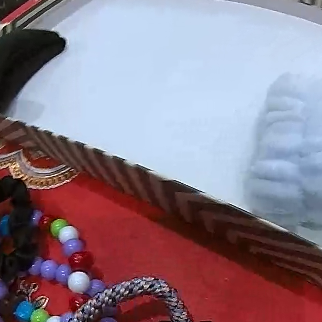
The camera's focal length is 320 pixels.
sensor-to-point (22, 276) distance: 140mm.
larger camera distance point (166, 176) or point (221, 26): Point (221, 26).
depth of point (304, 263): 105mm.
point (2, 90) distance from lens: 233mm.
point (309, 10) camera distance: 236mm.
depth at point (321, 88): 139mm.
